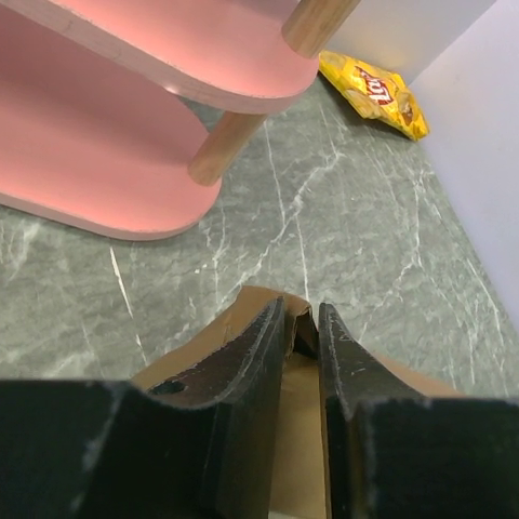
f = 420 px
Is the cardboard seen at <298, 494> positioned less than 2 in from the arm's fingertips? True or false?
False
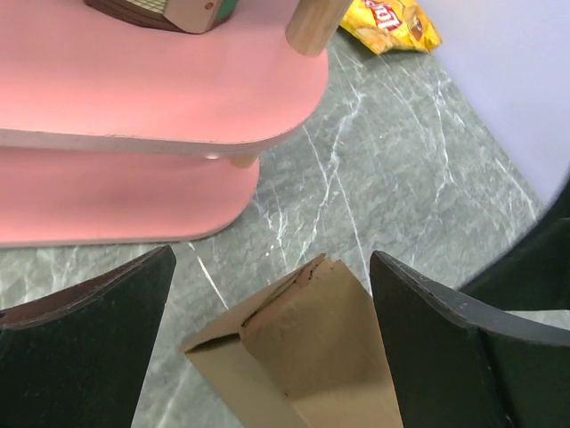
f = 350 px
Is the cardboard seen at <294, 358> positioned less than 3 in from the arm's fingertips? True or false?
True
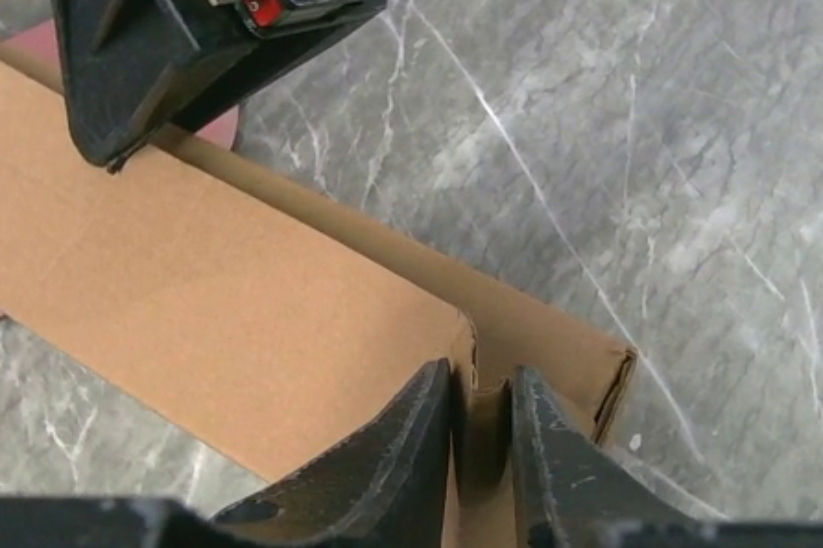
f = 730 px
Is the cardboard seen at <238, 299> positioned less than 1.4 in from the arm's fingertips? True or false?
False
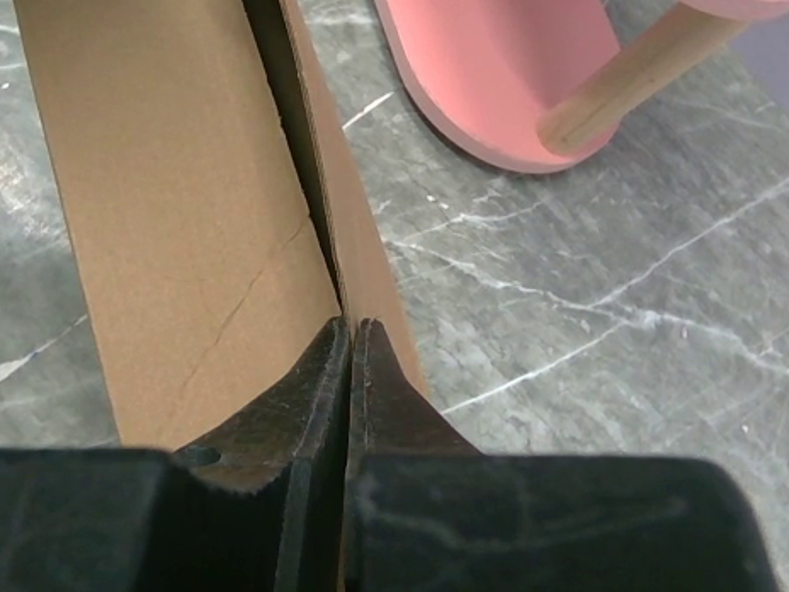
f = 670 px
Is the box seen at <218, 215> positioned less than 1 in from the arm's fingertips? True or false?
False
